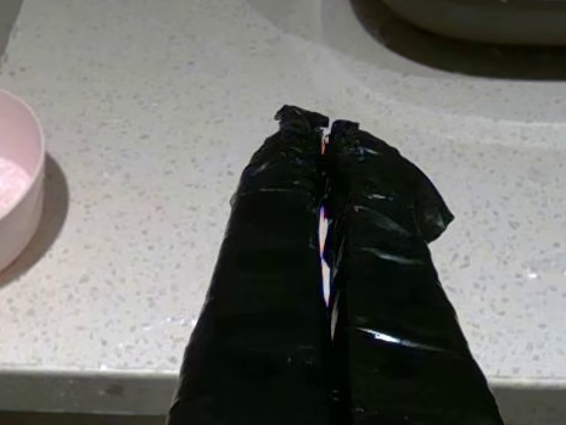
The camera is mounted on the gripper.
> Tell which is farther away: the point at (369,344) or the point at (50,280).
The point at (50,280).
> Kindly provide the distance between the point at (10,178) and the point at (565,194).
11.6 inches.
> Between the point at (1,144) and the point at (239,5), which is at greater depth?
The point at (239,5).
